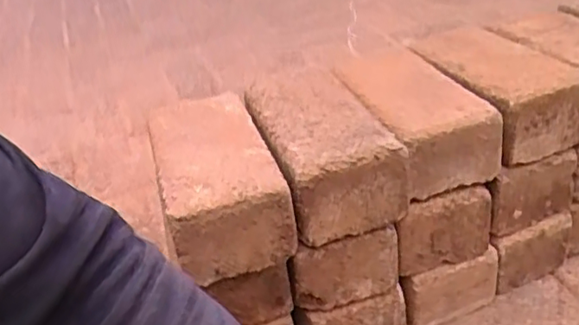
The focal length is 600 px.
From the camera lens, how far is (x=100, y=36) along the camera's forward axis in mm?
1728

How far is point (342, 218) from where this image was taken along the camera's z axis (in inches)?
20.76

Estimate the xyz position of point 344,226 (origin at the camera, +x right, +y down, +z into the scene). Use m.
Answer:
(0.049, 0.057, 0.533)

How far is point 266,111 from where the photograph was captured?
600mm

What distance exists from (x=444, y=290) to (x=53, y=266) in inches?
18.20

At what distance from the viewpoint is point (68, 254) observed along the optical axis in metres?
0.251

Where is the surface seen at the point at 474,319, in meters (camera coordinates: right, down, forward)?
(0.202, 0.171, 0.650)

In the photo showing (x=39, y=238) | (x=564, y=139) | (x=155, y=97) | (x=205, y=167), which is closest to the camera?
(x=39, y=238)

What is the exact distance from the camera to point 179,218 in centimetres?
46.6

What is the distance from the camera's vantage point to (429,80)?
0.622 meters

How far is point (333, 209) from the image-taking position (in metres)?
0.518

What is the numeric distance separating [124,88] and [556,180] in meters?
0.992

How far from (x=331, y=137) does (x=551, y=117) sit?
21.8 cm

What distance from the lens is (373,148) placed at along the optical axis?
511mm

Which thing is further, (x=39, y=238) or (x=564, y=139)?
(x=564, y=139)

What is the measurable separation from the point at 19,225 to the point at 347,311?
0.404m

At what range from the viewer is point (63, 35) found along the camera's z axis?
1741mm

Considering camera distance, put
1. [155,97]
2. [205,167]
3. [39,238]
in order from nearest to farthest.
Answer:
1. [39,238]
2. [205,167]
3. [155,97]

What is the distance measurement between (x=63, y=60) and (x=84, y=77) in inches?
7.78

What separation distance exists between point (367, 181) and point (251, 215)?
0.344 feet

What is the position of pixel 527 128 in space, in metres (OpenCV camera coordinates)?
(0.227, -0.033, 0.569)

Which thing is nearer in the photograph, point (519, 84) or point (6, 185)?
point (6, 185)

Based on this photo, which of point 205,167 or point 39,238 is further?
point 205,167
